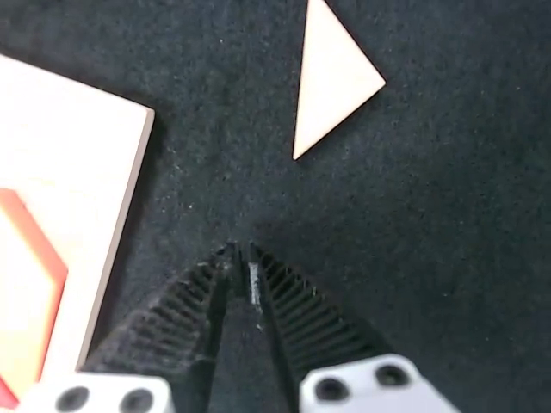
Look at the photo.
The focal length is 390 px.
Point (549, 133) sits 127 mm from the camera.
distance from point (549, 133) to the pale triangle at pixel (331, 77) is roughly 75 mm
The distance from the camera to the pale triangle at pixel (331, 77) is 115 mm.
The segment joining point (485, 83) and point (66, 332) has a length of 159 mm.
Point (40, 193) lies at roughly 126 mm from the camera.
